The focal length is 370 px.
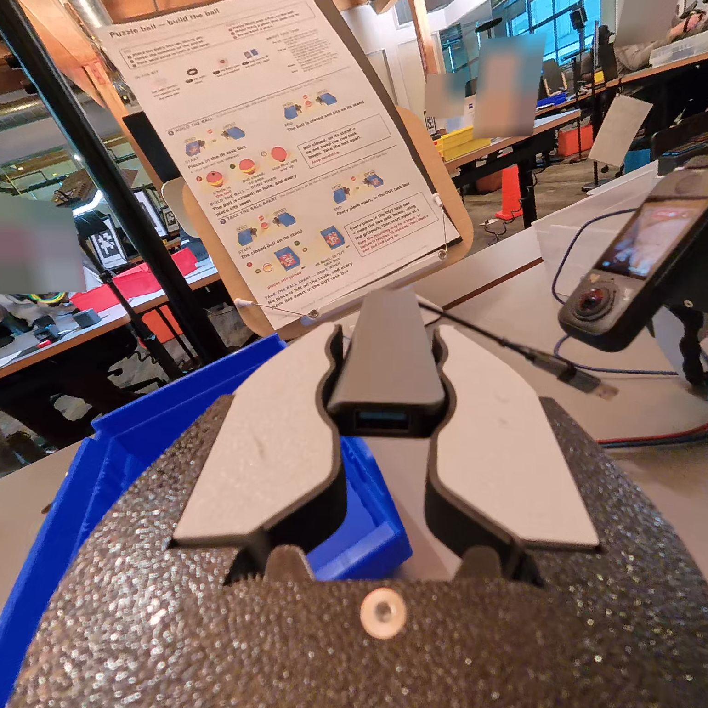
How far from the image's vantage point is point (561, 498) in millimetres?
64

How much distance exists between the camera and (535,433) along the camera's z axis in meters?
0.078

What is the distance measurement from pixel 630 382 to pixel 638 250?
175 millimetres

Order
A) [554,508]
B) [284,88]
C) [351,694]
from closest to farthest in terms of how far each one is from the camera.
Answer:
[351,694], [554,508], [284,88]

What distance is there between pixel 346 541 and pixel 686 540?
226mm

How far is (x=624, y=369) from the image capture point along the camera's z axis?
13.08 inches

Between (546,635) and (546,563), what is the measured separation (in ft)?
0.042

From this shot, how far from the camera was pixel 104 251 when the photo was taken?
8.132 feet

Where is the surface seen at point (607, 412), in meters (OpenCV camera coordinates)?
(0.221, 0.051, 0.299)

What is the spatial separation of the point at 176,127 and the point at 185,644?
56.5 centimetres

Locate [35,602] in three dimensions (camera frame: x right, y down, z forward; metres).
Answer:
(-0.182, 0.145, 0.232)

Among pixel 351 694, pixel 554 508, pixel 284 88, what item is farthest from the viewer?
pixel 284 88

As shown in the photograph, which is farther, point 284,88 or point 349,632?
point 284,88

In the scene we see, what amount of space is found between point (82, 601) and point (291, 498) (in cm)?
3.2

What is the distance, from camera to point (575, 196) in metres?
3.224

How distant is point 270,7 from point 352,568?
0.691 metres

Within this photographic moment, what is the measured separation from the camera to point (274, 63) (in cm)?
51.1

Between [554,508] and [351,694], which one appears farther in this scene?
[554,508]

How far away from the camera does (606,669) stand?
41mm

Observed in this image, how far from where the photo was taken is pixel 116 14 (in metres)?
4.999

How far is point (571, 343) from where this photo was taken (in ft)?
1.302

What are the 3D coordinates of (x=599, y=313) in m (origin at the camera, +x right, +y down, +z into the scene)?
(0.142, -0.023, 0.199)
